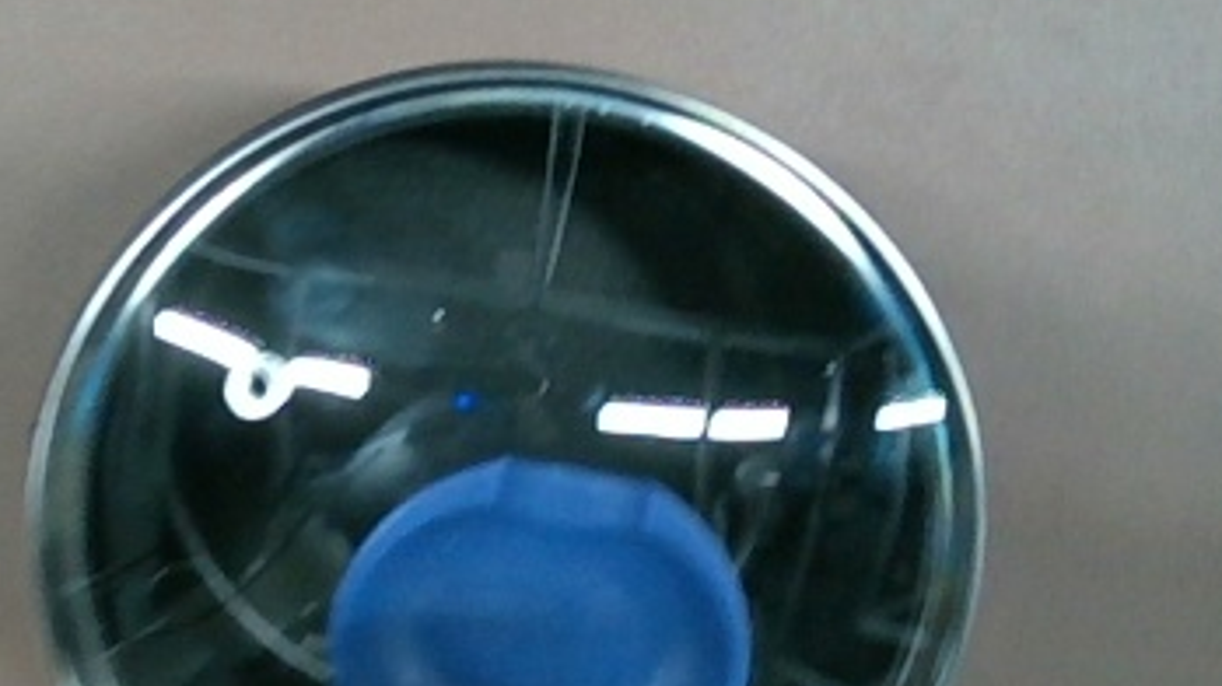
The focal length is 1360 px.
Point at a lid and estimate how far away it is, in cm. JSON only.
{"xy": [530, 614], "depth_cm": 19.2}
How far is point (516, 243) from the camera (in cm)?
29.5
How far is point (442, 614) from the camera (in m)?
0.192
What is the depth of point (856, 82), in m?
0.314
